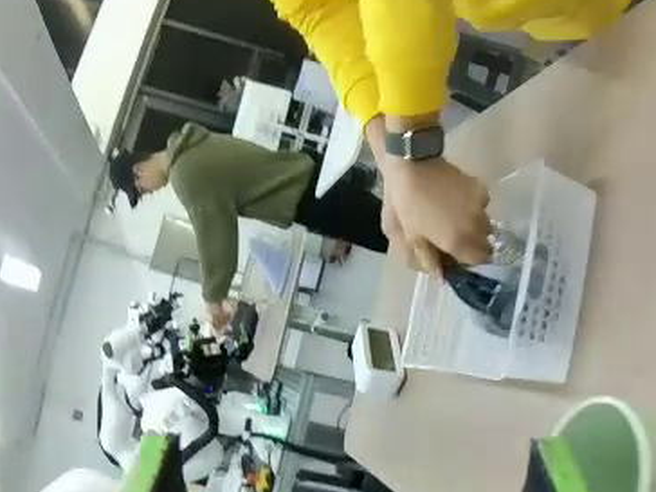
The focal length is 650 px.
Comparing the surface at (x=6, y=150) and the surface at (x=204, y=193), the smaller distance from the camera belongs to the surface at (x=204, y=193).
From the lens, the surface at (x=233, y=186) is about 231 centimeters away.
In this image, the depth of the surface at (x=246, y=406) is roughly 262 centimeters.
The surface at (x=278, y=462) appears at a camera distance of 227 centimeters.
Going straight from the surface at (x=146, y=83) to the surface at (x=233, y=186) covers 402 centimeters.
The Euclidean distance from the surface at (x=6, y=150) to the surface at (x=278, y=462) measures 251 centimeters.
